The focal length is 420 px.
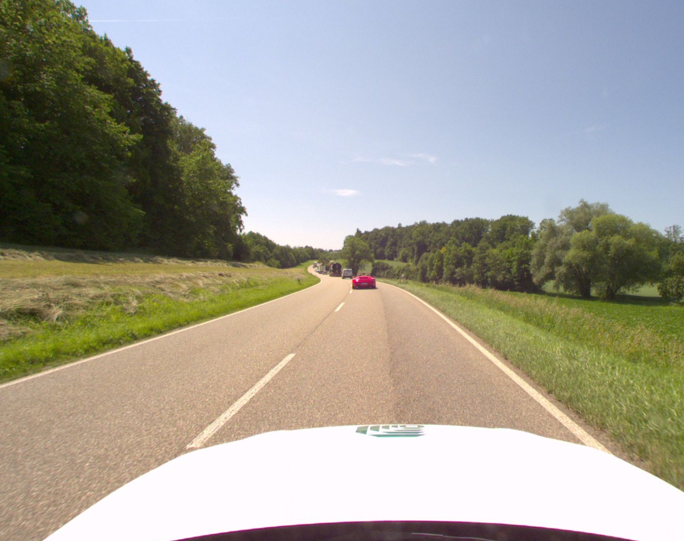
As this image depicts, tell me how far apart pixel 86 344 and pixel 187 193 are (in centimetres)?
4182

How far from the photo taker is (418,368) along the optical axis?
6163 mm

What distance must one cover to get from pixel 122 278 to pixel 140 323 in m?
6.34

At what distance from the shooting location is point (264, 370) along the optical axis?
21.6 feet

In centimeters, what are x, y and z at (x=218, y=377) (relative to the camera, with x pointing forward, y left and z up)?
(631, 173, -151)

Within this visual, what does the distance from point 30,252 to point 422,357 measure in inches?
893

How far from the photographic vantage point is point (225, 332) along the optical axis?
11085 millimetres

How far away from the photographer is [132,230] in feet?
121

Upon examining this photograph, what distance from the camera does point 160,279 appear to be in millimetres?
19841

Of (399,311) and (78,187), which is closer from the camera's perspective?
(399,311)

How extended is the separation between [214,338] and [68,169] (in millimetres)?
24669

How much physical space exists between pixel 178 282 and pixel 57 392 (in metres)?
15.5

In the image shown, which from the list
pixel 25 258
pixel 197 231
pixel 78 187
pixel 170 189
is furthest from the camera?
pixel 197 231

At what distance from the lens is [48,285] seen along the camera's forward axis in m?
13.2

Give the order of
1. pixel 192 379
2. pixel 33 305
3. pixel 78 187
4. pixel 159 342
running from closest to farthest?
1. pixel 192 379
2. pixel 159 342
3. pixel 33 305
4. pixel 78 187

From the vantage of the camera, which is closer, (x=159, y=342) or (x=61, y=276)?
(x=159, y=342)

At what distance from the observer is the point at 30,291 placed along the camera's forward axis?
1230 cm

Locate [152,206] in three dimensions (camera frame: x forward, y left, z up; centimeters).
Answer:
(4465, 1878, 646)

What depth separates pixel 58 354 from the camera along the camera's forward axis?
8344 mm

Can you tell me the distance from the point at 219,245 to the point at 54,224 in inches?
2070

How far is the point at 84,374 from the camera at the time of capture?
6829 mm

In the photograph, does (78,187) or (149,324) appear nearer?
(149,324)

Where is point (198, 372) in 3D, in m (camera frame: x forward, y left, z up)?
(6.61, 2.10, -1.51)
